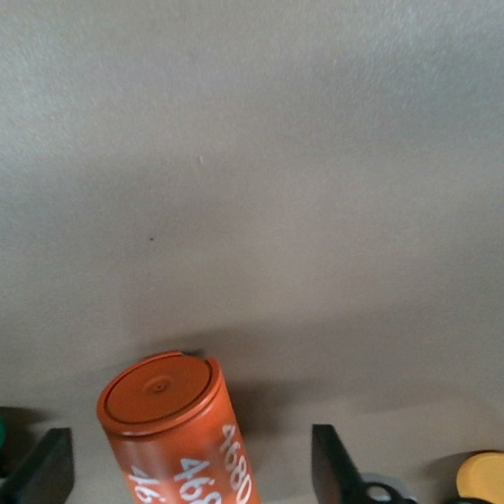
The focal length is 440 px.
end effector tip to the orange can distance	2.2cm.
